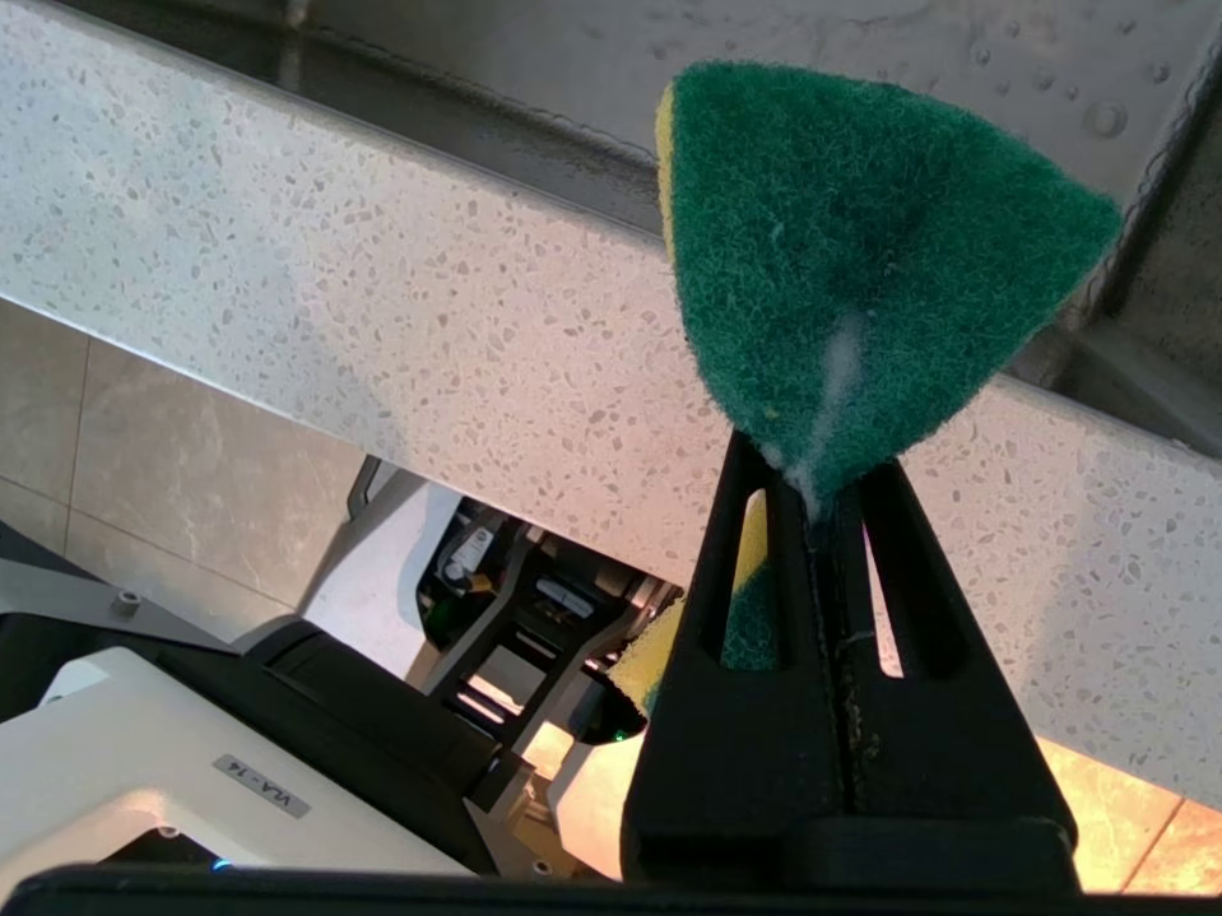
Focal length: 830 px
the sponge at pixel (854, 255) span across: 5 centimeters
